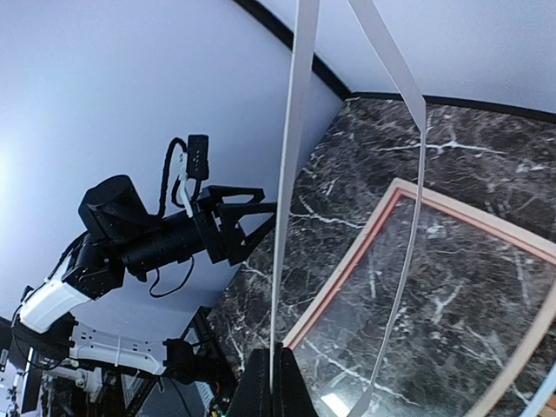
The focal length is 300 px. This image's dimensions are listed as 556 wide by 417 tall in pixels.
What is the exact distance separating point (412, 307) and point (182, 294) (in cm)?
58.5

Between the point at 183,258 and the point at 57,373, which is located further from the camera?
the point at 57,373

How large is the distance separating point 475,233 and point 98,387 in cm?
153.5

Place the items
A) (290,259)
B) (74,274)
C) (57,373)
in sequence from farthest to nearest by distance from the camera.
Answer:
(57,373) > (290,259) > (74,274)

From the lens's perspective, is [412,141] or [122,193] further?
[412,141]

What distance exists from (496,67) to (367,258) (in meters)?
0.389

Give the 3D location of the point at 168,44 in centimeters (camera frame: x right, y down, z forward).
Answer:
(-22.1, -35.5, 55.0)

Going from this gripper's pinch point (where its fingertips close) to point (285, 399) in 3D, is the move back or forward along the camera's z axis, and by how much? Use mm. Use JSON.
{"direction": "back", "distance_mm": 31}

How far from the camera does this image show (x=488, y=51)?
321 mm

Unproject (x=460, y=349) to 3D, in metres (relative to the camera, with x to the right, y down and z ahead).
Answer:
(0.245, 0.180, 0.299)

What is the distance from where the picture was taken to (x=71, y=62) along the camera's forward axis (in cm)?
47.4

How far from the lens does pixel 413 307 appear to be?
382 millimetres

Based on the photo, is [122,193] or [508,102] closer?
[122,193]

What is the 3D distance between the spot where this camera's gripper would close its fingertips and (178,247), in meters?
0.269

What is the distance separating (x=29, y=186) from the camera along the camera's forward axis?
512 millimetres

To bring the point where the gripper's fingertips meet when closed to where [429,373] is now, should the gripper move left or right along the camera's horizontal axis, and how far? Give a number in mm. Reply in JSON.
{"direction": "right", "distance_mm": 211}

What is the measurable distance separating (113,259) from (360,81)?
0.668m

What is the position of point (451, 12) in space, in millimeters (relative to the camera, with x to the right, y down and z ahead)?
(262, -285, 310)

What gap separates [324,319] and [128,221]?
0.361 metres

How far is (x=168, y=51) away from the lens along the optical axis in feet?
1.823

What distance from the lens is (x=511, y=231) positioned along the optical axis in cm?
31.0

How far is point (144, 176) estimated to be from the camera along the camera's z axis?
2.055 ft

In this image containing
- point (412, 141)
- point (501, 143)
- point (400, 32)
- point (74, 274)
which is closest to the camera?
point (74, 274)

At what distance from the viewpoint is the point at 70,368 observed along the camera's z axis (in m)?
1.037

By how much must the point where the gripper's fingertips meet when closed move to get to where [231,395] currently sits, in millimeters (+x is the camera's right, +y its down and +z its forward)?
(-82, 341, 448)

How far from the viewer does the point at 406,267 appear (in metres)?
0.401

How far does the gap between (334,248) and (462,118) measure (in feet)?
1.129
